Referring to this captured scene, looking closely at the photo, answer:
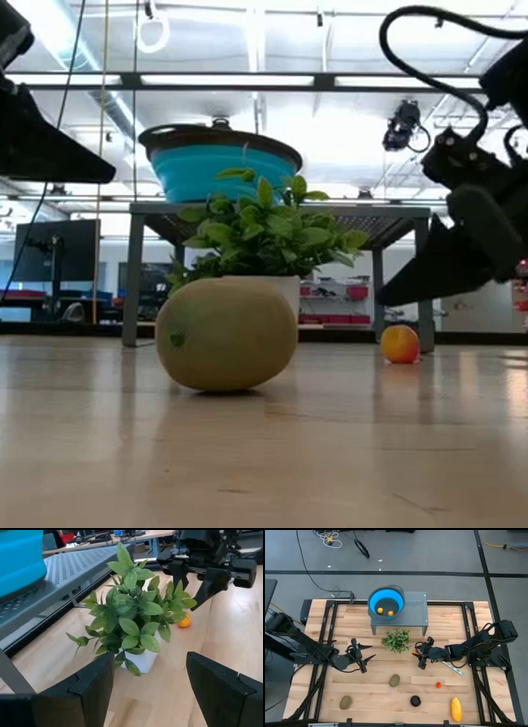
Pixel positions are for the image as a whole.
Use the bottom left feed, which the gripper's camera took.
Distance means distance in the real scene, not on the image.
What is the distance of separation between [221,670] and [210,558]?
0.285 metres

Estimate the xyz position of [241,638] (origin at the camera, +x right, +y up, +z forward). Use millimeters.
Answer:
(186, -17, 294)

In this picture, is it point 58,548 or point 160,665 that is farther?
point 58,548

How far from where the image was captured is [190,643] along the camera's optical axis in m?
0.311

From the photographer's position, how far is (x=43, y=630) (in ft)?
1.524

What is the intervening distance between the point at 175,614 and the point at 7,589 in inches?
7.80

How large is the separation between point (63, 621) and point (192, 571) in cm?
34.9

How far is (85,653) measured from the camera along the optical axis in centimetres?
35.0

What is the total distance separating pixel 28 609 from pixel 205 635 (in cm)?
27.7

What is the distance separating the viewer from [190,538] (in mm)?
280

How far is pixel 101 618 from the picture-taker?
0.184 m

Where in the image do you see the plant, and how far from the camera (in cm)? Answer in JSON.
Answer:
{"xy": [150, 658], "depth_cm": 27.1}

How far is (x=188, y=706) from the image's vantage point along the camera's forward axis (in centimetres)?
22.0

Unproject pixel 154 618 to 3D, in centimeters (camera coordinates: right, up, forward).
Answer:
(2.8, 1.2, 21.3)

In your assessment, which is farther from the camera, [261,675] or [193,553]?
[193,553]

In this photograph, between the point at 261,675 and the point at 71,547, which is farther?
the point at 71,547

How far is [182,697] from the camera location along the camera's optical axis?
0.757ft

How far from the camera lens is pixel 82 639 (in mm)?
246
